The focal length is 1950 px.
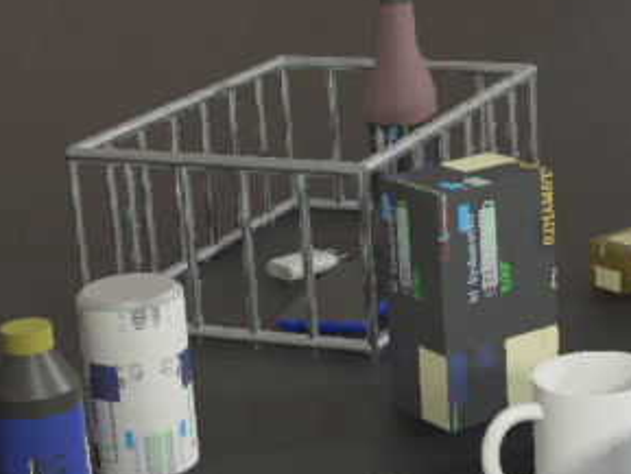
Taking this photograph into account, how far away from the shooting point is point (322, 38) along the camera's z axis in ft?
8.841

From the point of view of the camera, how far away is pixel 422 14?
283.1 cm

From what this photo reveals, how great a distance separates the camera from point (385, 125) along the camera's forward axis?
1.658 metres

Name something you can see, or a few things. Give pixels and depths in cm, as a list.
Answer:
- mug [588, 444]: 110.4 cm
- bottle [38, 433]: 117.2 cm
- box [468, 287]: 127.1 cm

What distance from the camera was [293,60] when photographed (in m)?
1.794

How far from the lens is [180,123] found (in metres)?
2.239
